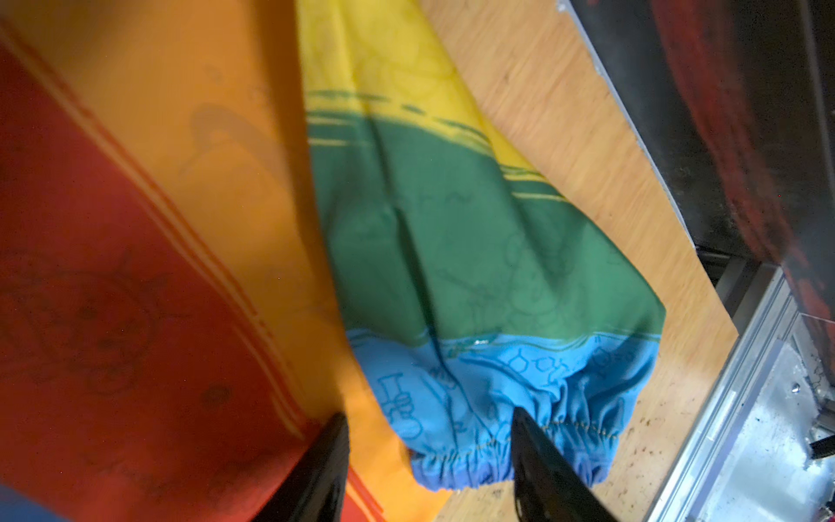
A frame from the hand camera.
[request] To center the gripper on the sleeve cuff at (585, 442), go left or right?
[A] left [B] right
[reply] [B] right
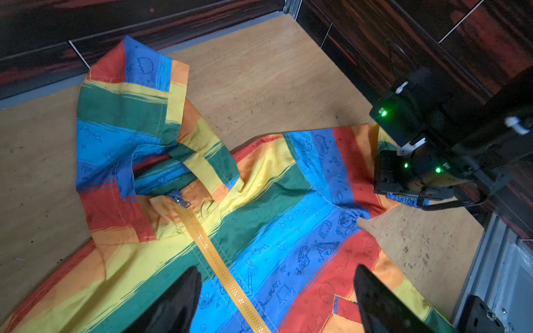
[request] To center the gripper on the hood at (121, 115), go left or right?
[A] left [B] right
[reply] [A] left
